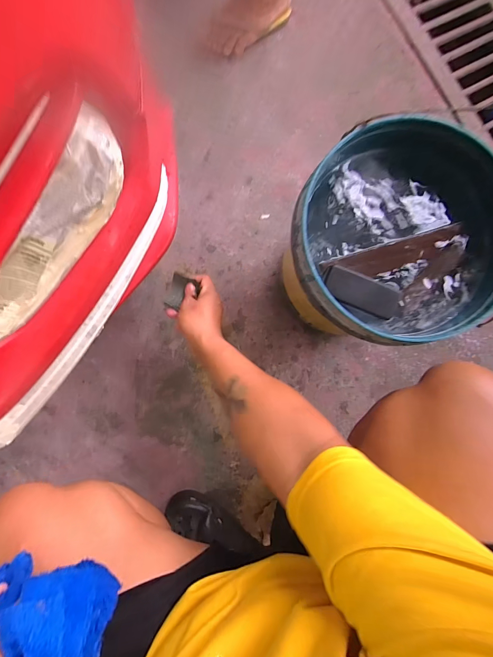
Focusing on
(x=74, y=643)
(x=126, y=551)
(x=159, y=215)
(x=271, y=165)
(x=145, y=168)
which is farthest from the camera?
(x=271, y=165)

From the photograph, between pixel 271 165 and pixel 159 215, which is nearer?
pixel 159 215

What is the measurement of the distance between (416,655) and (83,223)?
477 mm

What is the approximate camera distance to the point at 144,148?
40.3cm

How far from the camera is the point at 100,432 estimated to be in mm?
682

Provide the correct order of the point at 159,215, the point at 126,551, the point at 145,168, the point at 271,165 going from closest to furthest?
the point at 126,551, the point at 145,168, the point at 159,215, the point at 271,165

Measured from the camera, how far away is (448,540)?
0.722 ft

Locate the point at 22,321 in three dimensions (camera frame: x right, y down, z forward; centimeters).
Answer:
(-30.4, -0.9, 42.0)

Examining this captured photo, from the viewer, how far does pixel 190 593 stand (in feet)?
1.13

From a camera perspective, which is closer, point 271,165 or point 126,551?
point 126,551

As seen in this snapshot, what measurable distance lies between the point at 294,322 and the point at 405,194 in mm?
335

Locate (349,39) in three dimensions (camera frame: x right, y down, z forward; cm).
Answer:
(26.5, -74.6, 79.7)

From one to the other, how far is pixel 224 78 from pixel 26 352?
75.4cm

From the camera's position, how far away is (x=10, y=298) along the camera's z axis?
386 mm

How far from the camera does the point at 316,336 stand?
0.72 m

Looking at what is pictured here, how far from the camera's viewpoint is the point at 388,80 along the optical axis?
2.630 ft

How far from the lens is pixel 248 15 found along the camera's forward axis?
28.02 inches

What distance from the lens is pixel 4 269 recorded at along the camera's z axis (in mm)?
355

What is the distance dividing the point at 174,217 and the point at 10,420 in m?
0.42

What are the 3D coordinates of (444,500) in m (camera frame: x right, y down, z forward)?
(0.214, 0.186, 0.335)

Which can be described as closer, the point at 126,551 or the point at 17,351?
the point at 126,551

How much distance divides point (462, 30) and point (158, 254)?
1063 millimetres

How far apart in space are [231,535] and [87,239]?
0.62 metres
